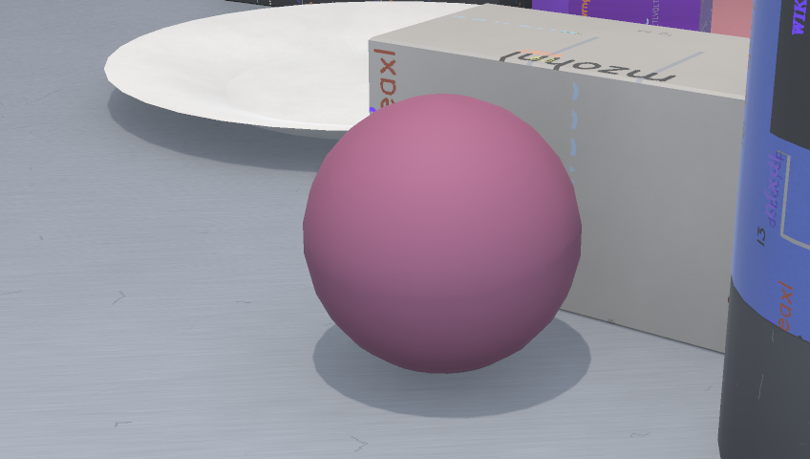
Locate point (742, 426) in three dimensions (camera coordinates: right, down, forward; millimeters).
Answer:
(69, 40, 283)

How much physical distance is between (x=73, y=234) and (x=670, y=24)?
0.638 ft

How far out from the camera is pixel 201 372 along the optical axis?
0.339 metres

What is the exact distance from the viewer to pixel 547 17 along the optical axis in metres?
0.407

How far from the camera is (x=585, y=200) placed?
1.171ft

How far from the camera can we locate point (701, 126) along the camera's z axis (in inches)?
13.04

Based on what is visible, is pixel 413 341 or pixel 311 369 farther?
pixel 311 369

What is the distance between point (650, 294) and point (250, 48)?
0.322 metres

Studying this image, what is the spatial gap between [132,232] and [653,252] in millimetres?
169

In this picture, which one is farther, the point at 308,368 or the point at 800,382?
the point at 308,368

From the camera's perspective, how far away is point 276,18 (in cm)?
66.1

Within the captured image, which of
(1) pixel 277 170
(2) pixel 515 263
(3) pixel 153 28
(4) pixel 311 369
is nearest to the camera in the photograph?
(2) pixel 515 263

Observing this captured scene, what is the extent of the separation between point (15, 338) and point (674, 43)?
0.628 ft

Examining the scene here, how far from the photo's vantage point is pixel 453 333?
30.8cm

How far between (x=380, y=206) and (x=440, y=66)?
80 millimetres

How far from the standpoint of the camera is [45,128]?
1.771 feet

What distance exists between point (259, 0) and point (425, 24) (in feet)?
1.252

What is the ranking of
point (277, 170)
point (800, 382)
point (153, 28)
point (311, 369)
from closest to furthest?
point (800, 382) < point (311, 369) < point (277, 170) < point (153, 28)

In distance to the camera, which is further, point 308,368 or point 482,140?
point 308,368

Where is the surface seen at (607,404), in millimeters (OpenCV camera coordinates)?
(47, 41, 322)

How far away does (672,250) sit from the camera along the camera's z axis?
0.346 metres

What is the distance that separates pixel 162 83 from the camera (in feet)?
1.819

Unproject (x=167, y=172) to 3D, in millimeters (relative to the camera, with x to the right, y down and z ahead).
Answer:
(-84, -20, 487)
